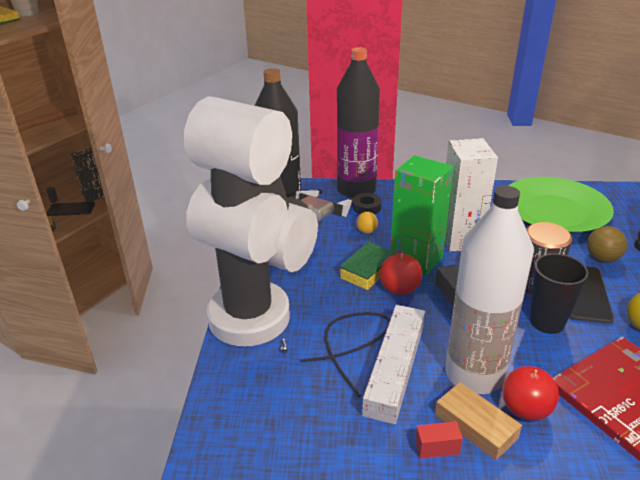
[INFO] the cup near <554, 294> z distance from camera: 36 inches
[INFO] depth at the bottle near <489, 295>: 30 inches
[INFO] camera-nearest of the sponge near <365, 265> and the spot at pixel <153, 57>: the sponge near <365, 265>
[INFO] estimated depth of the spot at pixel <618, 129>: 127 inches
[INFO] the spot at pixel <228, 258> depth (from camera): 35 inches
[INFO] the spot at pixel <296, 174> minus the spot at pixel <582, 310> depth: 7 inches
